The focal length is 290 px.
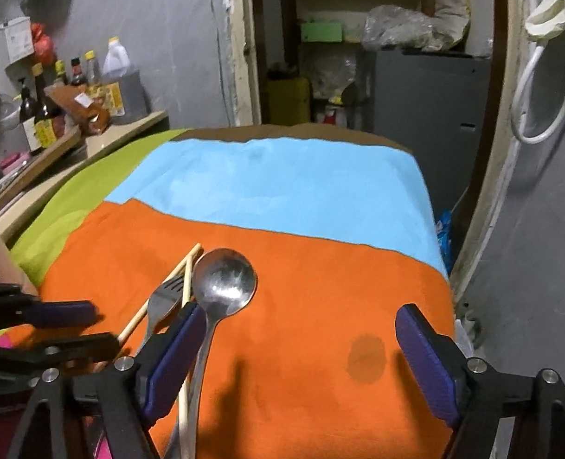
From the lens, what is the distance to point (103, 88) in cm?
59.7

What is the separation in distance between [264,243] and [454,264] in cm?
94.6

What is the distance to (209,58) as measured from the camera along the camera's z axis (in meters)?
0.60

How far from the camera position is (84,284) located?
0.650 ft

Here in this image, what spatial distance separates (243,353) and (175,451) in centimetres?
7.1

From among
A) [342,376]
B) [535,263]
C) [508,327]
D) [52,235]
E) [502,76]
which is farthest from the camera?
[508,327]

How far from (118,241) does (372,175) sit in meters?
0.26

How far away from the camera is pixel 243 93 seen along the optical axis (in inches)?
25.82

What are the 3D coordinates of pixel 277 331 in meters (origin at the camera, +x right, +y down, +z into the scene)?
(-0.003, 0.061, 0.162)

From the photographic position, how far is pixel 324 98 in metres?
1.71

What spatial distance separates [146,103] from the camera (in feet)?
2.28

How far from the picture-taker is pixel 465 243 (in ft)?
2.71

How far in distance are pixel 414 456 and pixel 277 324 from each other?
11.0 cm

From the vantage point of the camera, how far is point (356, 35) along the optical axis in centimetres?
146.6

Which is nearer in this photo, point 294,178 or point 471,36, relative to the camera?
point 294,178

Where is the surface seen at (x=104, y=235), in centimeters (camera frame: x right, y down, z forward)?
(-17.5, 0.6, 24.0)

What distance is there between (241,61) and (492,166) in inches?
28.94

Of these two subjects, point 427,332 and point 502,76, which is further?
point 502,76

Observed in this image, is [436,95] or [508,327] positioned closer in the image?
[508,327]

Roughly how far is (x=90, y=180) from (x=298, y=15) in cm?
175.9

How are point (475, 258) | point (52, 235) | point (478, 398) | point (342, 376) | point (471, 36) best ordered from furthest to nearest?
point (471, 36)
point (475, 258)
point (52, 235)
point (342, 376)
point (478, 398)

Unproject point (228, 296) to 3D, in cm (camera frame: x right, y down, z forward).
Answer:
(-3.5, 4.3, 17.7)

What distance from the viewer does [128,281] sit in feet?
0.66
